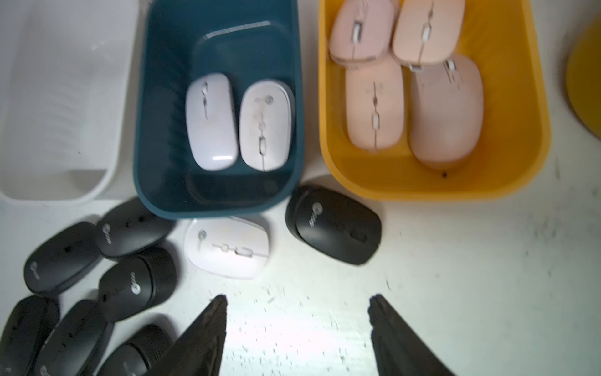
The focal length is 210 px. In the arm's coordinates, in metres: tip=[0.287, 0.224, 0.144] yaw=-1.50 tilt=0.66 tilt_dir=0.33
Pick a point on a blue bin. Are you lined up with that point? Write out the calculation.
Blue bin: at (236, 38)
Going straight down, the gripper lands at: (324, 260)
Offset right in the picture ≈ -0.110 m
Offset up in the picture ≈ 0.258 m
Picture right, in the arm's axes = (cos(yaw), sin(yaw)) = (cos(-1.50), sin(-1.50)) = (0.071, -0.997)
Picture up, in the arm's axes = (-sin(yaw), cos(yaw)) = (0.997, 0.071)
Move = offset right × picture right + offset up × picture up = -0.110 × (0.071, -0.997) + 0.258 × (0.997, 0.071) = (0.249, 0.128) m
New position = tip + move = (0.287, 0.224) + (0.249, 0.128) = (0.536, 0.352) m
Distance to move = √(0.249² + 0.128²) = 0.280 m
Lined up (within 0.02 m)? 0.280 ≥ 0.02, so no
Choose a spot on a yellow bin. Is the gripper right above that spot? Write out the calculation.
Yellow bin: at (382, 175)
Going straight down, the gripper lands at: (324, 260)
Offset right in the picture ≈ 0.063 m
Offset up in the picture ≈ 0.084 m
Picture right, in the arm's axes = (cos(yaw), sin(yaw)) = (cos(-1.50), sin(-1.50)) = (0.071, -0.997)
Picture up, in the arm's axes = (-sin(yaw), cos(yaw)) = (0.997, 0.071)
Move = offset right × picture right + offset up × picture up = 0.063 × (0.071, -0.997) + 0.084 × (0.997, 0.071) = (0.088, -0.057) m
New position = tip + move = (0.287, 0.224) + (0.088, -0.057) = (0.375, 0.167) m
Distance to move = √(0.088² + (-0.057)²) = 0.105 m
Lined up (within 0.02 m)? 0.105 ≥ 0.02, so no
